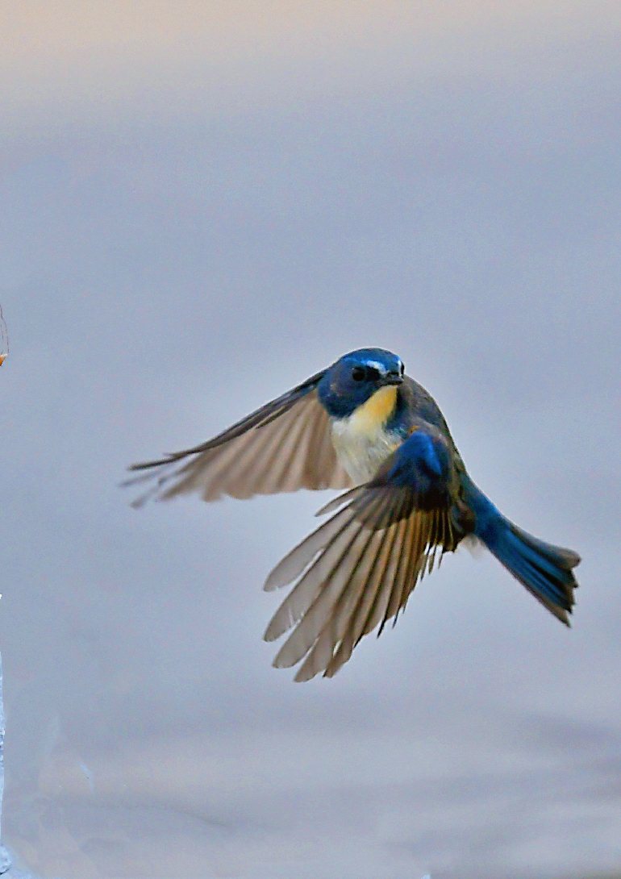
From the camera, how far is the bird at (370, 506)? Estimated at 60.4 cm.
